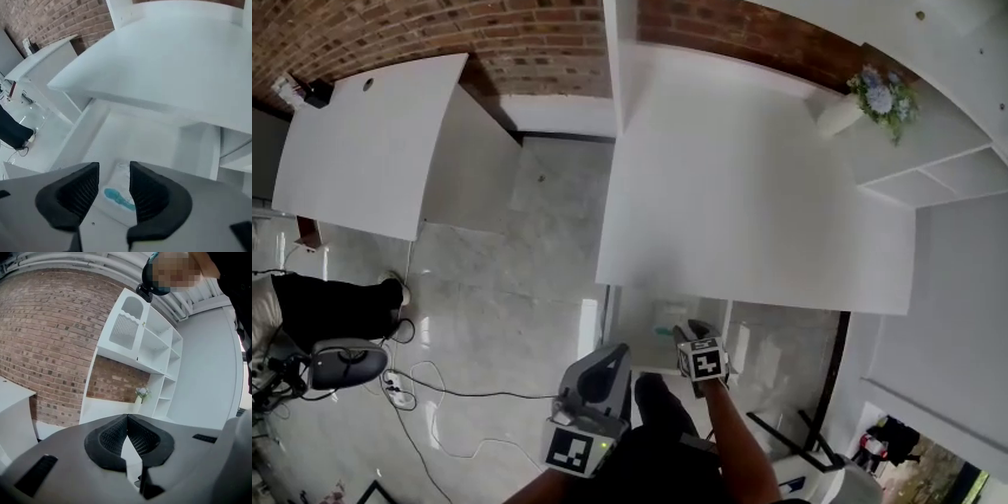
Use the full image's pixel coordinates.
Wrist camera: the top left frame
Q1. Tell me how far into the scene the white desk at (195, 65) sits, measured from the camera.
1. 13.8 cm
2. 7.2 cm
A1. 1

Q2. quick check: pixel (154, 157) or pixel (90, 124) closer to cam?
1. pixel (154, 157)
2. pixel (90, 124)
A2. 1

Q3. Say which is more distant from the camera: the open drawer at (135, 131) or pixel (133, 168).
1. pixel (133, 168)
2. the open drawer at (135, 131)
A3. 2

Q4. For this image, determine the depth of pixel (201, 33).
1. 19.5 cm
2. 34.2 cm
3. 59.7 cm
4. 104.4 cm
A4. 1

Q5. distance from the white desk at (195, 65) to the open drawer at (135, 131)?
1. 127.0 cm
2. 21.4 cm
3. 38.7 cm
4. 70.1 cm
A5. 2

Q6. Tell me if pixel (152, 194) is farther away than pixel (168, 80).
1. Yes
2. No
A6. 2

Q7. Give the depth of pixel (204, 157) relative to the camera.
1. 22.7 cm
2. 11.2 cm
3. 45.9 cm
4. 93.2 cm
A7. 1

